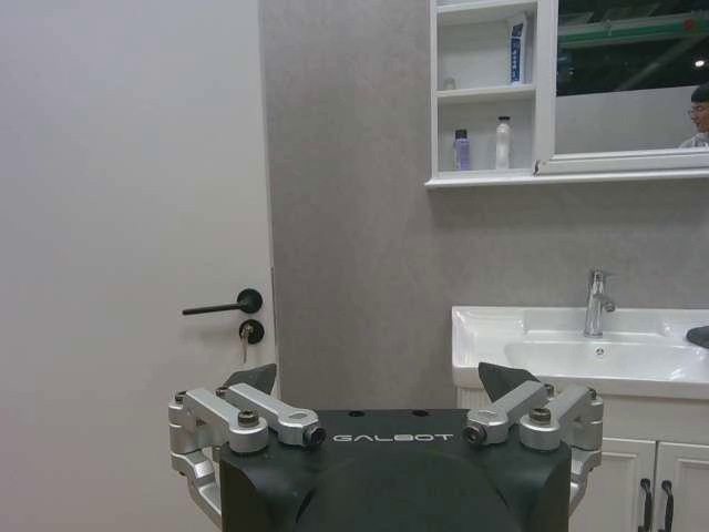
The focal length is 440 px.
(1) Estimate the distance from the camera to the spot at (334, 41).
Solution: Roughly 129.5 centimeters from the viewpoint.
(2) Tell me the distance from the viewpoint to the spot at (337, 212).
Solution: 136.5 centimeters.
(3) The spot at (420, 161) or the spot at (18, 357): which one is nearer the camera?
Solution: The spot at (18, 357) is closest.
(4) How far is it from the spot at (137, 277) over to the spot at (334, 41)?
Solution: The distance is about 89.7 centimeters.
(5) is the spot at (562, 120) more distant from the lens than the spot at (137, 277)
Write 1 for yes and 0 for no.
Solution: 1
(6) how far apart the spot at (18, 357) and the spot at (337, 212)
Solution: Around 88.1 centimeters.
